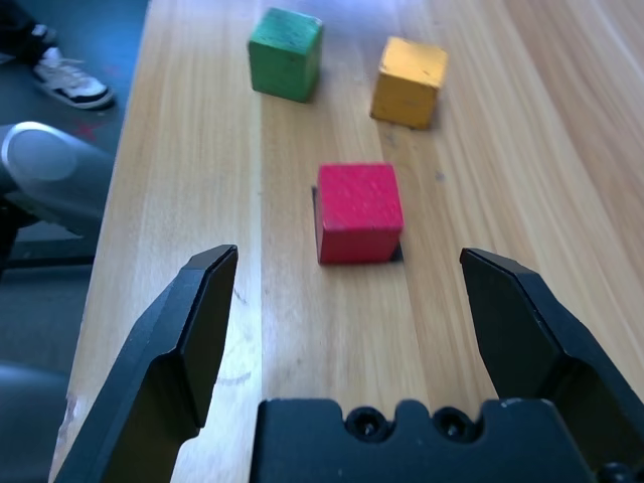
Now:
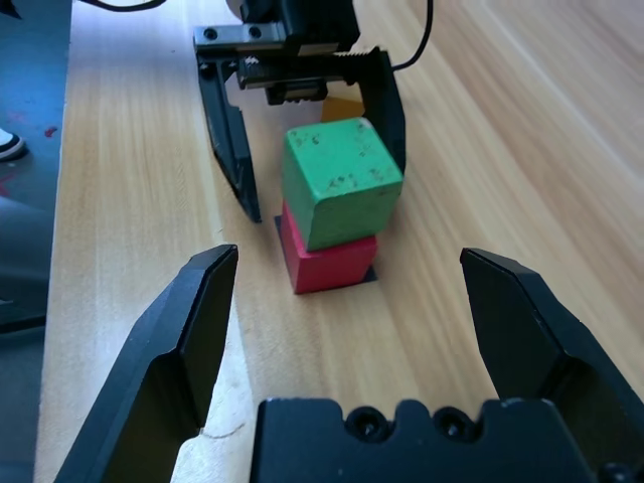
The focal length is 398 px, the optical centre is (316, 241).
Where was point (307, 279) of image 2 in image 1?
[330, 252]
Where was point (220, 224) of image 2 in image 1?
[260, 188]
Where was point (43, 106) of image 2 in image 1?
[133, 60]
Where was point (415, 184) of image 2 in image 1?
[461, 170]
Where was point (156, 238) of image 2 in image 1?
[199, 193]
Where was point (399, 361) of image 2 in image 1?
[410, 344]
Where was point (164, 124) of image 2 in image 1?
[223, 86]
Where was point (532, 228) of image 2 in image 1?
[583, 233]
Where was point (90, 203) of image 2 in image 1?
[146, 154]
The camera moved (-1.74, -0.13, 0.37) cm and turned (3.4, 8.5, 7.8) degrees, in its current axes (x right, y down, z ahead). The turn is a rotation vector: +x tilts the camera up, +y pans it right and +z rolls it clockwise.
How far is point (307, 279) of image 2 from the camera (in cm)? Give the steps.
Same point in image 1: (330, 252)
Lens distortion: small
Without the rotation = (330, 252) rotated by (-3.4, -8.5, -7.8) degrees = (274, 278)
Parallax in x = 274 - 307 = -33 px
Pixels from centre = 274 - 316 = -42 px
Depth = (focal length * move right - pixels from centre * move ahead) / parallax = (398 * (-1.74) - (-42) * 0.37) / (-33) = (-692.52 - (-15.54)) / (-33) = -676.98 / (-33) = 20.5 cm
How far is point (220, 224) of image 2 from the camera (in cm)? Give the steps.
Same point in image 1: (260, 188)
Lens distortion: small
Without the rotation = (260, 188) rotated by (-3.4, -8.5, -7.8) degrees = (193, 223)
Parallax in x = 193 - 220 = -27 px
Pixels from centre = 193 - 316 = -123 px
Depth = (focal length * move right - pixels from centre * move ahead) / parallax = (398 * (-1.74) - (-123) * 0.37) / (-27) = (-692.52 - (-45.51)) / (-27) = -647.01 / (-27) = 24.0 cm
